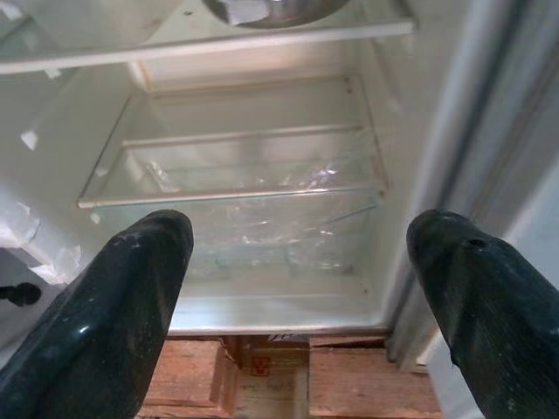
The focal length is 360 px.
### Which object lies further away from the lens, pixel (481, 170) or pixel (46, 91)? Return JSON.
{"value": "pixel (46, 91)"}

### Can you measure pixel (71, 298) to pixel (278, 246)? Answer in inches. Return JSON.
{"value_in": 18.1}

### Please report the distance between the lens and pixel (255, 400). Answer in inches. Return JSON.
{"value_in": 27.3}

